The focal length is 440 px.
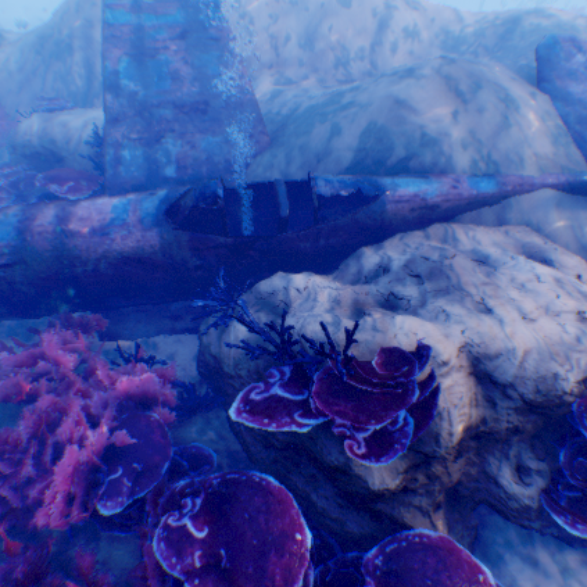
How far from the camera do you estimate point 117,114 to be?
7357 mm

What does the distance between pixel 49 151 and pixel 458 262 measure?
8027mm

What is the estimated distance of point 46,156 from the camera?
8.82 m

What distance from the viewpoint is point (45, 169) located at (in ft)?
29.6

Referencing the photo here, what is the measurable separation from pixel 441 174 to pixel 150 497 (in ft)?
15.9

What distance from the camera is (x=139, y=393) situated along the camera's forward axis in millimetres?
4905

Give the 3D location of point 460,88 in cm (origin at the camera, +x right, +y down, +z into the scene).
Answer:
(229, -280, 596)

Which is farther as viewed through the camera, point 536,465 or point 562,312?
point 562,312

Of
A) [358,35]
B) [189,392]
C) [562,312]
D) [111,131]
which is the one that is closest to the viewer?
[562,312]

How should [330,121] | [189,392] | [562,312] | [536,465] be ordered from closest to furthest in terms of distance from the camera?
[536,465] < [562,312] < [189,392] < [330,121]

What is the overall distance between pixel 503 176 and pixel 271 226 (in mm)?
3035

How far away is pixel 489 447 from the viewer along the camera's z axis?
3644 mm

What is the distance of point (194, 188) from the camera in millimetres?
5142

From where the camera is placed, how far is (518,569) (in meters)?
4.03

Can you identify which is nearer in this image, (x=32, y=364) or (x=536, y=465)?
(x=536, y=465)

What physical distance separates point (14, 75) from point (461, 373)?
12953 millimetres

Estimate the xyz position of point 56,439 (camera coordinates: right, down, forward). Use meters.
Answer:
(-2.24, 1.39, 4.37)

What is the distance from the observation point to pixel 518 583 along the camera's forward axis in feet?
13.0

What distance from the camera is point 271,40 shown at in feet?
32.4

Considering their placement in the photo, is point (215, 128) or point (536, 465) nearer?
point (536, 465)

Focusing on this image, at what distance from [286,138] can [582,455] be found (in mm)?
5836

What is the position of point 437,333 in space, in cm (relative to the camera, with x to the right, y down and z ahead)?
(122, 34, 364)

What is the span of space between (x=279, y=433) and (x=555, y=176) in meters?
4.64
